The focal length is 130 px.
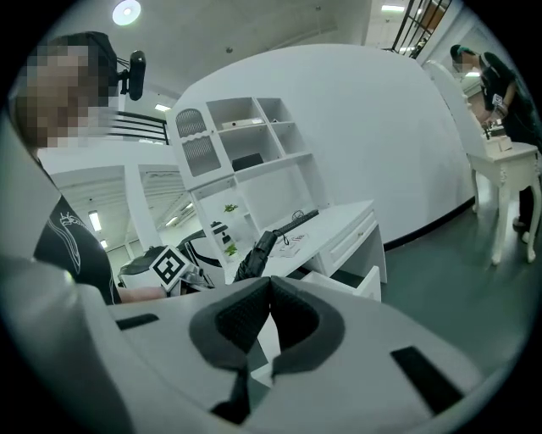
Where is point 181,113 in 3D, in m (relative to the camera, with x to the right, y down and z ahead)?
(-0.597, -0.681, 0.613)

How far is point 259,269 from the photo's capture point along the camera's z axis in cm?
25.1

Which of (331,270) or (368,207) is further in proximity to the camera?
(368,207)

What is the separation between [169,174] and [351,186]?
3115mm

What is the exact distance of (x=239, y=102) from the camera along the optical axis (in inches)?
32.04

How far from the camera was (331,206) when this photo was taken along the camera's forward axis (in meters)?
1.06

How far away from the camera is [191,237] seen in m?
1.31

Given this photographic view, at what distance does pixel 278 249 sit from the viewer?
1.886 feet

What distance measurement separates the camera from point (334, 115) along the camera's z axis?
0.89 metres

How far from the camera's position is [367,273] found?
94.5cm

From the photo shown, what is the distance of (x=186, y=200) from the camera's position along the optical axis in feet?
12.92

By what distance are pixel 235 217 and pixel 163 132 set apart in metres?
2.80

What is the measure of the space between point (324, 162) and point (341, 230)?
0.72 m

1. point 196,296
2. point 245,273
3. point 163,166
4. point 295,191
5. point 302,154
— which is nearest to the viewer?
point 196,296

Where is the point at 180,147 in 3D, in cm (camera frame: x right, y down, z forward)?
(-53.7, -40.5, 61.6)

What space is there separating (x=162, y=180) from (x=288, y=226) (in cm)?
289.4
